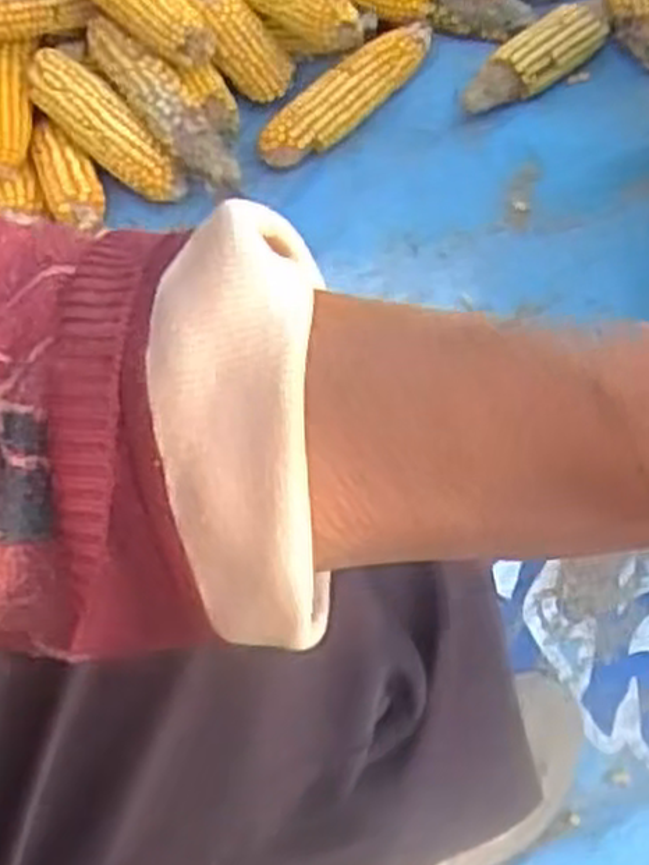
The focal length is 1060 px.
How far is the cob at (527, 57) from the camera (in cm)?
86.4
